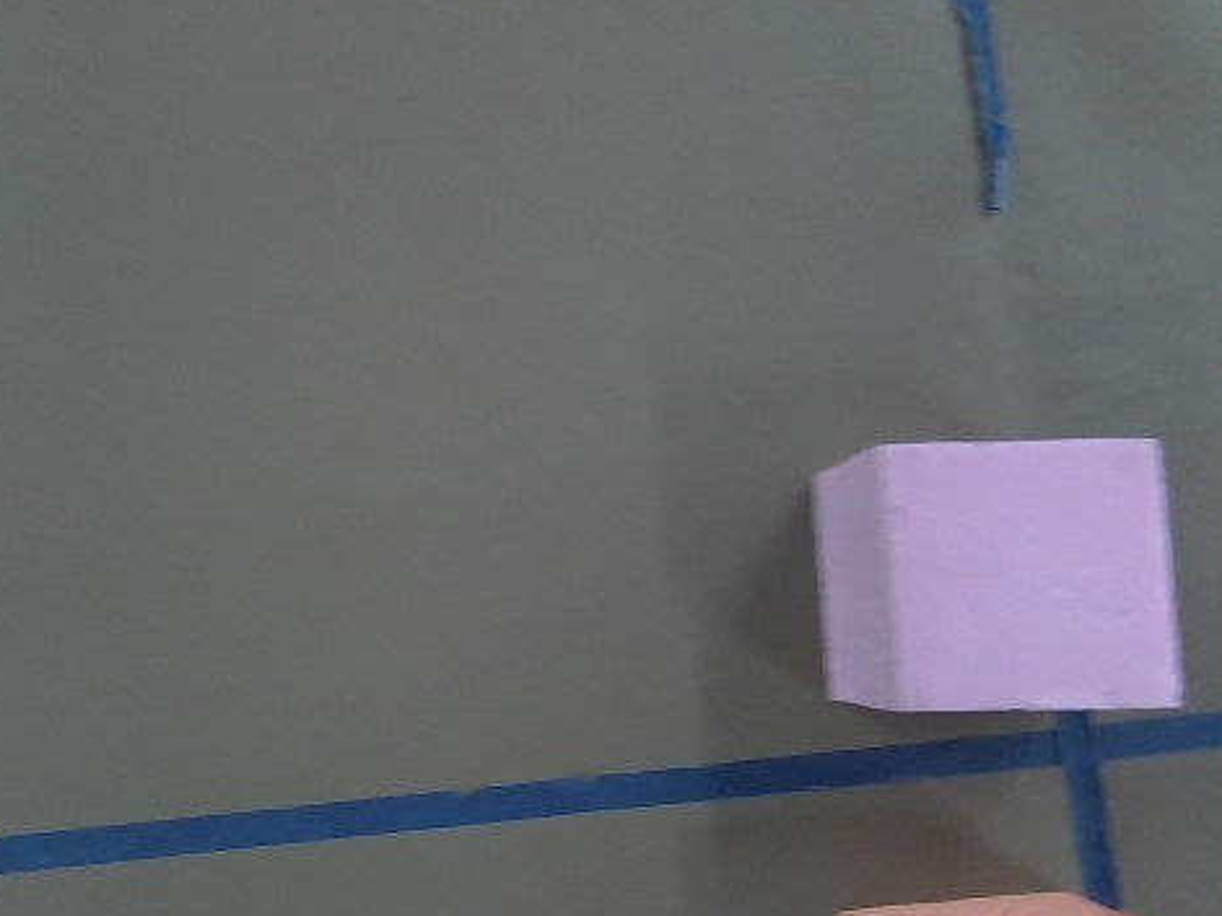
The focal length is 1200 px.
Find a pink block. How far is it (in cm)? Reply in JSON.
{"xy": [1000, 572], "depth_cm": 26.5}
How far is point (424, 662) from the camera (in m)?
0.324
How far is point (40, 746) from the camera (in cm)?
32.2
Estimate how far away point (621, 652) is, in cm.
32.4
